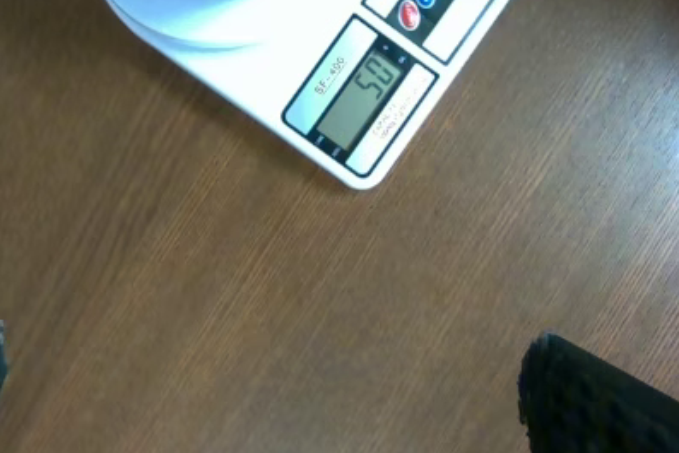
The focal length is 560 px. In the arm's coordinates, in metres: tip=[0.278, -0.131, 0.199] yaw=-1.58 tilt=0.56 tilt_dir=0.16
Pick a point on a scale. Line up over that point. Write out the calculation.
Scale: at (332, 48)
Going straight down, the gripper lands at: (309, 262)
Offset right in the picture ~ 0.013 m
Offset up in the picture ~ 0.112 m
Picture right, in the arm's axes = (cos(yaw), sin(yaw)) = (cos(-1.58), sin(-1.58)) = (-0.009, -1.000)
Picture up, in the arm's axes = (-sin(yaw), cos(yaw)) = (1.000, -0.009)
Move = offset right * picture right + offset up * picture up = 0.013 * (-0.009, -1.000) + 0.112 * (1.000, -0.009) = (0.112, -0.014) m
New position = tip + move = (0.278, -0.131) + (0.112, -0.014) = (0.390, -0.145) m
Length of the move = sqrt(0.112**2 + (-0.014)**2) = 0.113 m
Lined up already (within 0.02 m)? 0.113 >= 0.02, so no
